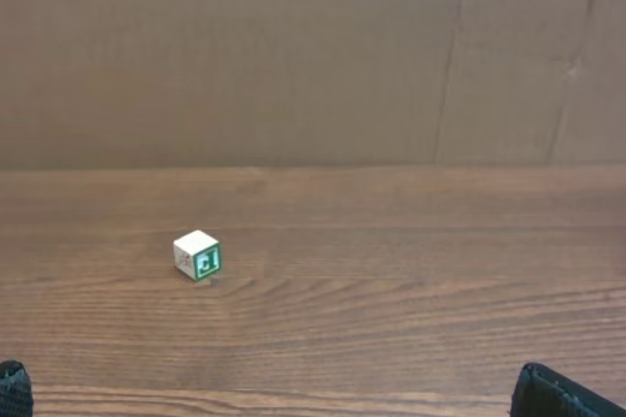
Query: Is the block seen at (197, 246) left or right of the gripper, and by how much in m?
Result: Left: 0.059 meters.
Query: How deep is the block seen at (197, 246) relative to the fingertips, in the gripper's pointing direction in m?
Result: 0.277 meters.
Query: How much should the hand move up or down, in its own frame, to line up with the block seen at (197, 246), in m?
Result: Down: 0.118 meters.
